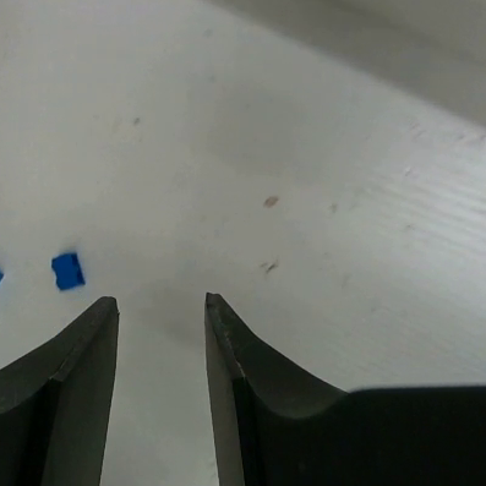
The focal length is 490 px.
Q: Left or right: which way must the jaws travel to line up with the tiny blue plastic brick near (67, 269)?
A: Looks like left.
